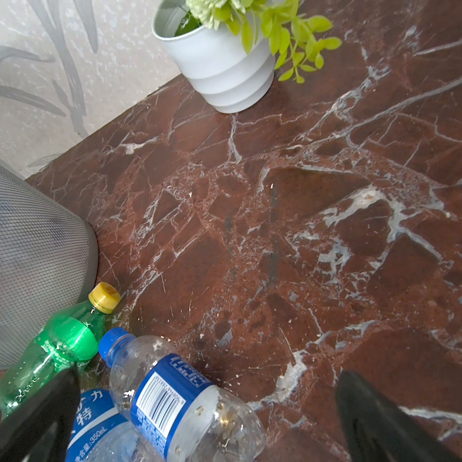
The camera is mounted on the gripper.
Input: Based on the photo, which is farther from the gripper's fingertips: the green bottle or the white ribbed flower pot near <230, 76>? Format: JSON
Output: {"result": "white ribbed flower pot"}
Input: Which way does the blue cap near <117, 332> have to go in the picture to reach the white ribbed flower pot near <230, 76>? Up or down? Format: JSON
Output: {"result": "up"}
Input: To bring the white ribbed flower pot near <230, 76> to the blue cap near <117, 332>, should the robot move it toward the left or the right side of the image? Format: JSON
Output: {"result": "left"}
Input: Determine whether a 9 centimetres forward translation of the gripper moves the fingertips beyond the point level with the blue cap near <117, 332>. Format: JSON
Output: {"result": false}
